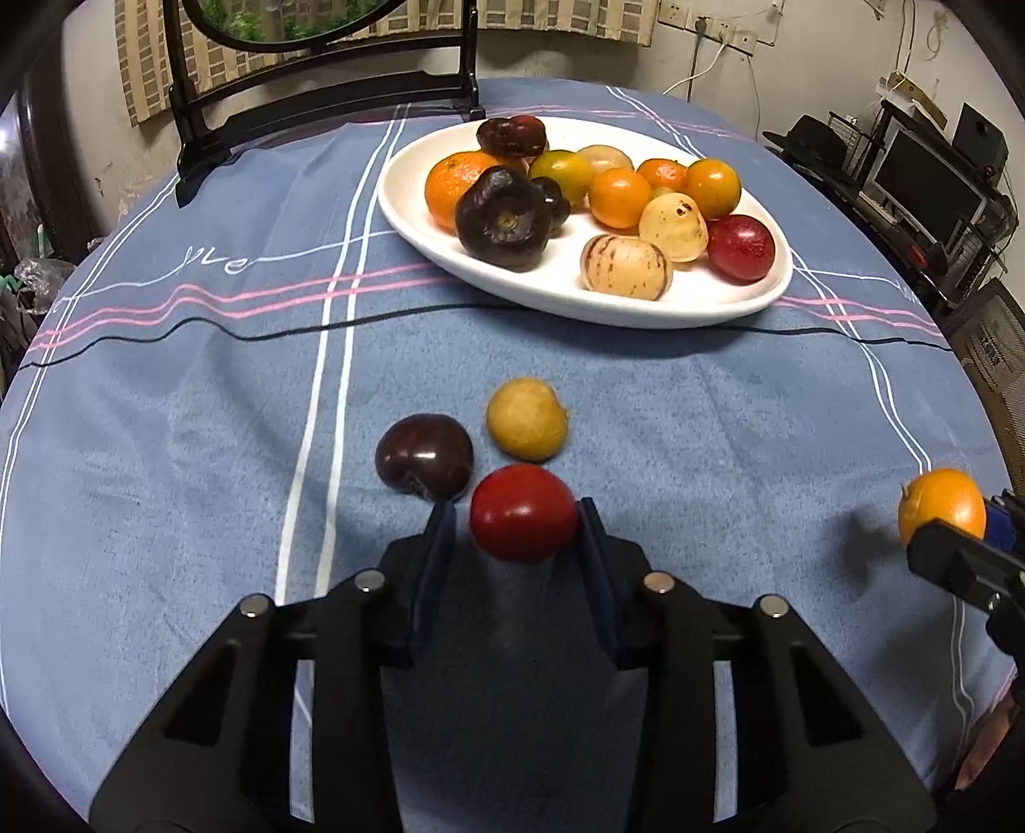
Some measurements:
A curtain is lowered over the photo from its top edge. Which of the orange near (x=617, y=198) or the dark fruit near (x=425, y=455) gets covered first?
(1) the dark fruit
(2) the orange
2
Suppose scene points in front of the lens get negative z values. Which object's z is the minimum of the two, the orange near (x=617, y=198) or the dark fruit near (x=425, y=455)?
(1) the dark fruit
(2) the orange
2
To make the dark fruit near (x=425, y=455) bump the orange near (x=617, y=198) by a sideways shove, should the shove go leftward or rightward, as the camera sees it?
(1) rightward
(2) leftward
1
